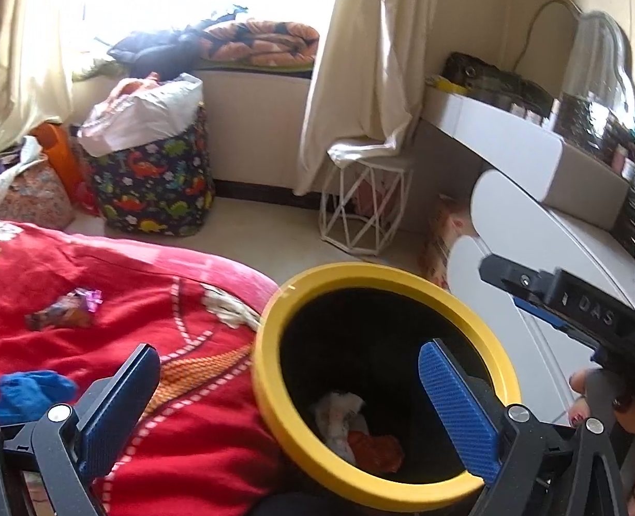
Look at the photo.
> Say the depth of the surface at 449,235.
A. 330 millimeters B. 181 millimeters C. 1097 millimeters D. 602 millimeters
C
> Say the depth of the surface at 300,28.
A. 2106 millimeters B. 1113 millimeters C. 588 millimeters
B
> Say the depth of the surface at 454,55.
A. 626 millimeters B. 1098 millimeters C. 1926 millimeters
B
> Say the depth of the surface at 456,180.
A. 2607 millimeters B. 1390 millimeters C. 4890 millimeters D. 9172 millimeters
B
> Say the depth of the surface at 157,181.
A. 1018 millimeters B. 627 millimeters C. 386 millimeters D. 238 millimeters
A
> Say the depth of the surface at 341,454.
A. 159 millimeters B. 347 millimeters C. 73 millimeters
B
